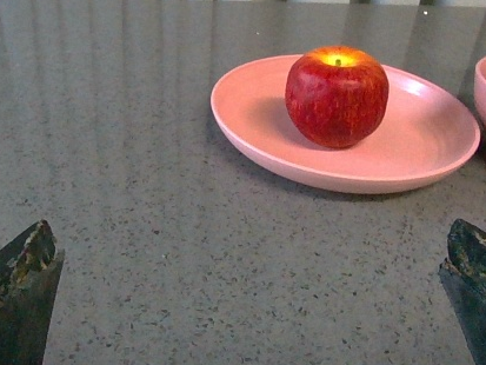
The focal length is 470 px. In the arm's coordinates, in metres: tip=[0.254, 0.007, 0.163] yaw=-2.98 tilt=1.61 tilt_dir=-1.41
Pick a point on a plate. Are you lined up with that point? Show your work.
Plate: pixel (427, 135)
Spot straight below the gripper: below the image
Error right in the image: about 0.168 m
Error up in the image: about 0.230 m
Image right, in the arm's axes = (cos(yaw), sin(yaw)) = (cos(-2.98), sin(-2.98)) = (-0.987, -0.161)
Image up, in the arm's axes = (-sin(yaw), cos(yaw)) = (0.161, -0.987)
Move = error right * image right + error up * image up = 0.168 * (-0.987, -0.161) + 0.230 * (0.161, -0.987) = (-0.129, -0.254) m
Target = tip + move = (0.254, 0.007) + (-0.129, -0.254) = (0.125, -0.247) m
Distance to move = sqrt((-0.129)^2 + (-0.254)^2) = 0.285 m
Lined up (within 0.02 m)? 0.285 >= 0.02, so no
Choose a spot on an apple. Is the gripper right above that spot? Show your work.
Apple: pixel (338, 85)
Spot straight below the gripper: below the image
Error right in the image: about 0.084 m
Error up in the image: about 0.204 m
Image right, in the arm's axes = (cos(yaw), sin(yaw)) = (cos(-2.98), sin(-2.98)) = (-0.987, -0.161)
Image up, in the arm's axes = (-sin(yaw), cos(yaw)) = (0.161, -0.987)
Move = error right * image right + error up * image up = 0.084 * (-0.987, -0.161) + 0.204 * (0.161, -0.987) = (-0.050, -0.215) m
Target = tip + move = (0.254, 0.007) + (-0.050, -0.215) = (0.204, -0.208) m
Distance to move = sqrt((-0.050)^2 + (-0.215)^2) = 0.221 m
Lined up (within 0.02 m)? 0.221 >= 0.02, so no
